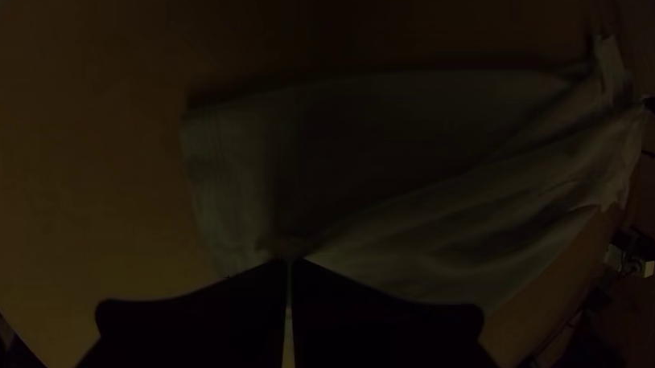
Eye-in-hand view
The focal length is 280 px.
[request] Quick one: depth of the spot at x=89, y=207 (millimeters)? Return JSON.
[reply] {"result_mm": 126}
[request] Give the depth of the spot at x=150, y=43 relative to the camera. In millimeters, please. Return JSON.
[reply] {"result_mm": 114}
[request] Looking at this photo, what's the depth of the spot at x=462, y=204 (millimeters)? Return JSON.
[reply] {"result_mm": 155}
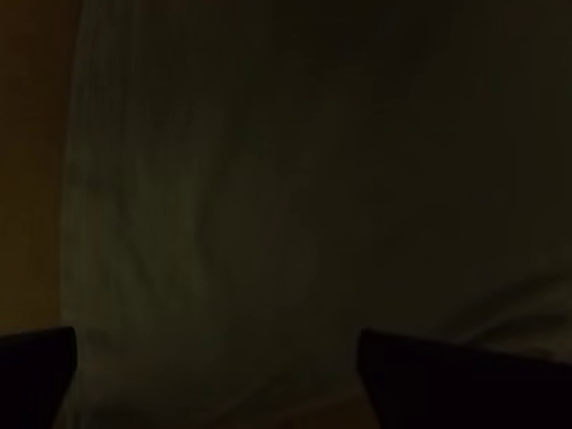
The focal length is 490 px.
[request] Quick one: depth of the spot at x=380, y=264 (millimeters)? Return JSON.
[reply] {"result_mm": 279}
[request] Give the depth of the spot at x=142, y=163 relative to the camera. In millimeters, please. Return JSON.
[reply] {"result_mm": 204}
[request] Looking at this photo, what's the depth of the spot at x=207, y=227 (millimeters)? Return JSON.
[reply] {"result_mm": 223}
